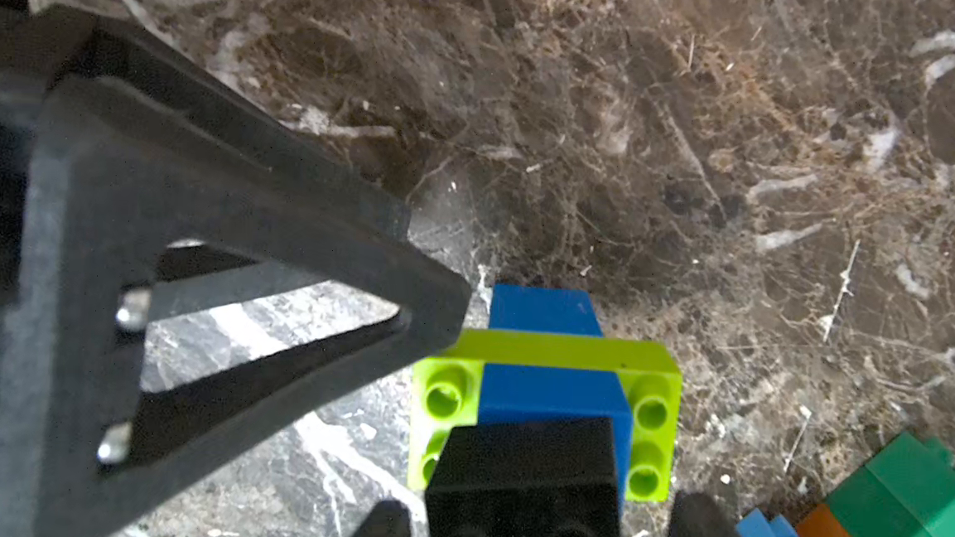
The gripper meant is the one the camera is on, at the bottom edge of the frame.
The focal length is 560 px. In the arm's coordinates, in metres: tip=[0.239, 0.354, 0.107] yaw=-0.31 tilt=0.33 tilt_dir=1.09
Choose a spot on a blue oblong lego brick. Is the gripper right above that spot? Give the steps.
Blue oblong lego brick: pixel (542, 310)
Where the gripper would land: (546, 527)
Error right in the picture: about 0.003 m
Error up in the picture: about 0.013 m
Picture right, in the arm's axes = (cos(yaw), sin(yaw)) = (cos(-0.31), sin(-0.31)) = (0.952, -0.305)
Picture up, in the arm's axes = (-sin(yaw), cos(yaw)) = (0.305, 0.952)
Move = error right * picture right + error up * picture up = 0.003 * (0.952, -0.305) + 0.013 * (0.305, 0.952) = (0.007, 0.011) m
Goal = tip + move = (0.239, 0.354) + (0.007, 0.011) = (0.246, 0.365) m
Distance to move = sqrt(0.007^2 + 0.011^2) = 0.013 m
Lined up (within 0.02 m)? 0.013 < 0.02, so yes
